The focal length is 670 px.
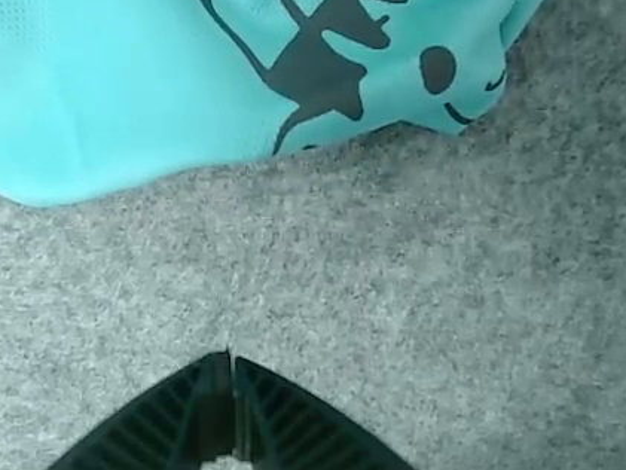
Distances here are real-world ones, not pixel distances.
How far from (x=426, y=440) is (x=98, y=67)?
0.15m

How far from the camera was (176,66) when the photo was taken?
0.465 feet

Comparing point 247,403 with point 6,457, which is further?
point 6,457

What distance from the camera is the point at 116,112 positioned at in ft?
0.49

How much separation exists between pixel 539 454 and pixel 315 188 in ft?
0.38

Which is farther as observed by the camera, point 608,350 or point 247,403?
point 608,350

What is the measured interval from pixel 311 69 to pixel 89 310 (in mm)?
103

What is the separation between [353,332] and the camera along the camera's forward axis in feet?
0.67

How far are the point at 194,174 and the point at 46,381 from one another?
83 mm

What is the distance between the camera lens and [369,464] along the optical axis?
9.7cm

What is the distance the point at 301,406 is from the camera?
11.2cm

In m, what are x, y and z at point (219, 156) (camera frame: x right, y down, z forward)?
(-0.020, -0.017, 0.142)

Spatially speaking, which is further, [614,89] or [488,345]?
[488,345]

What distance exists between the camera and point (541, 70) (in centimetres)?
18.6

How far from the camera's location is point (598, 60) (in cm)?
18.6

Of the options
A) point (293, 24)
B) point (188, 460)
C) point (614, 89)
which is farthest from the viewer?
point (614, 89)

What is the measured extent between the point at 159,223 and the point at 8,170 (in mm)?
43

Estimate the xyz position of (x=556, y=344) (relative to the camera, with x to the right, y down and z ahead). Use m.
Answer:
(0.074, 0.034, 0.210)

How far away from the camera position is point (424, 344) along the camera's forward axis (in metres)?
0.21

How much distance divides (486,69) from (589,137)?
4.5 cm

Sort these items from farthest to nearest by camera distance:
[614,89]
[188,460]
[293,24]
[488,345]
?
[488,345] > [614,89] > [293,24] > [188,460]

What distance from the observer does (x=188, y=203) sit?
19.1 centimetres

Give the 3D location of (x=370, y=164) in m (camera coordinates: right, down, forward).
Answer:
(0.016, -0.020, 0.190)
